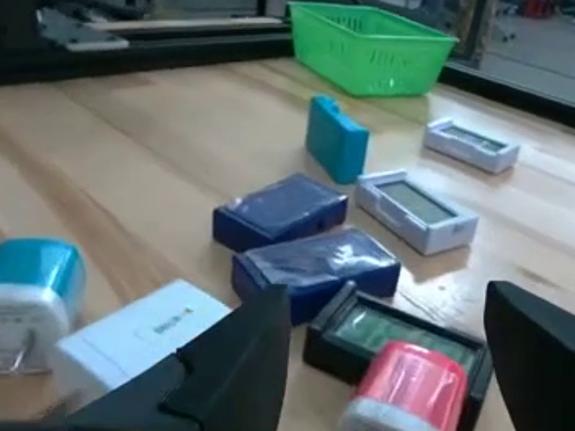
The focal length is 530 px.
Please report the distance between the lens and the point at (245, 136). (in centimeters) 37.0 centimeters.
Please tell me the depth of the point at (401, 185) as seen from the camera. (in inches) 11.6 inches.
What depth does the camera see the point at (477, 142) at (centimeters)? 36.6 centimeters.
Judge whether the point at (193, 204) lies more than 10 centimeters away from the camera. Yes.
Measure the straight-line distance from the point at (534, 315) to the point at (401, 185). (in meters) 0.217 meters.
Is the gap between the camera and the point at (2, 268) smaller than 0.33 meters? Yes.
